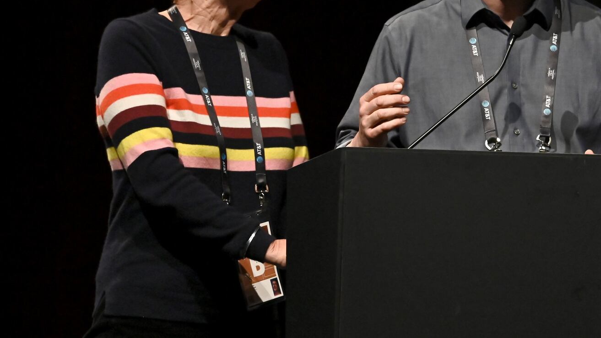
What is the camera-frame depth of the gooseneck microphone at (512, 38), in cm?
491.6
